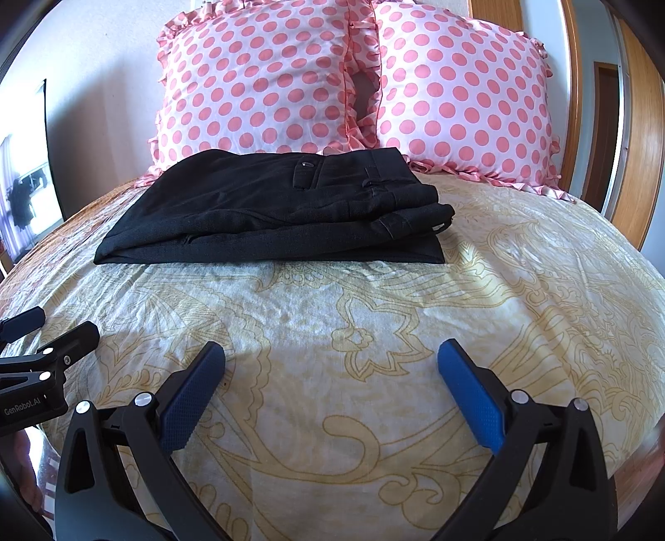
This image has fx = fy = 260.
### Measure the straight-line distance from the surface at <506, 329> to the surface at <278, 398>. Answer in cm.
Roughly 12.5 centimeters in a straight line.

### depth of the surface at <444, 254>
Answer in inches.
Maybe 7.2 inches.

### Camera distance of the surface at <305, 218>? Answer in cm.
The surface at <305, 218> sits about 16.3 centimeters away.

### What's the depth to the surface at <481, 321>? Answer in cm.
Close to 12.6 centimeters.

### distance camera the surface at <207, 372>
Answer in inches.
Approximately 3.5 inches.

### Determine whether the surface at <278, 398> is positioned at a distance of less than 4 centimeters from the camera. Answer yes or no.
No

